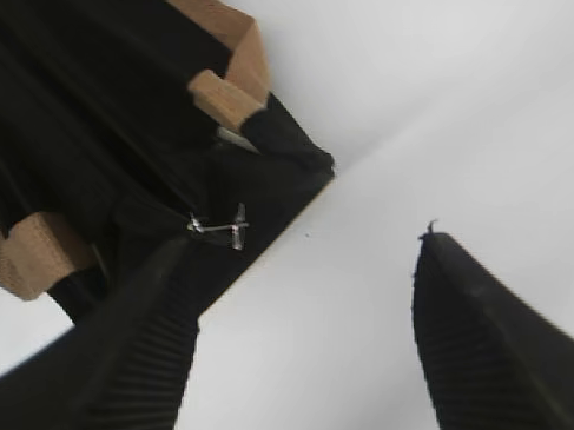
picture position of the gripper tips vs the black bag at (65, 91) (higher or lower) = lower
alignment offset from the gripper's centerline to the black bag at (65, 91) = left: 13.8 cm / down: 2.9 cm
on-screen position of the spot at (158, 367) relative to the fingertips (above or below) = below
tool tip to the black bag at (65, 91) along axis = 22.9 cm
